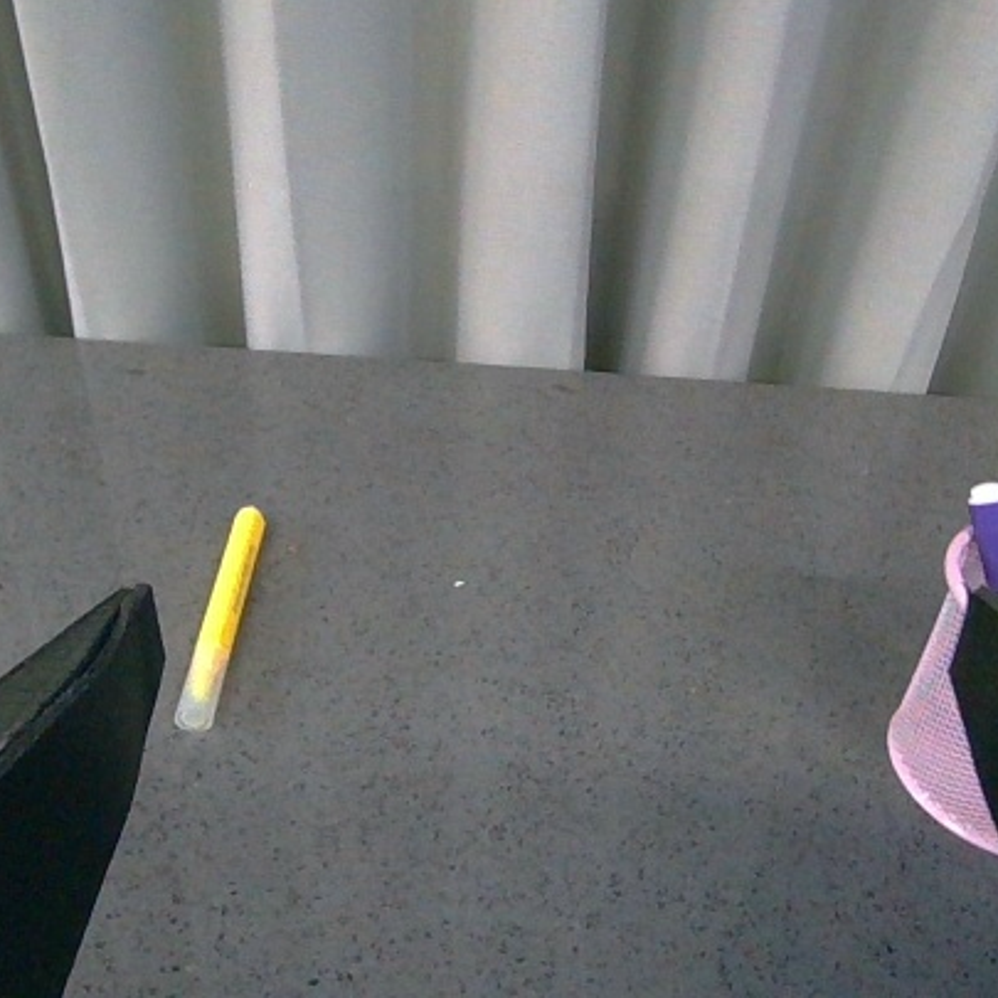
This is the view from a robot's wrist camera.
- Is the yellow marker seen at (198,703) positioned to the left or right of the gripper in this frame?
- Left
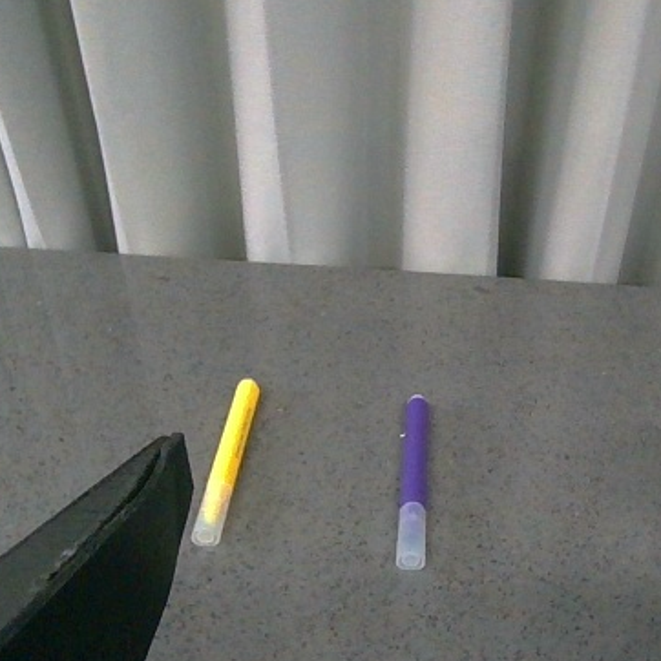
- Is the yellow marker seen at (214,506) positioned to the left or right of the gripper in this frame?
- Left
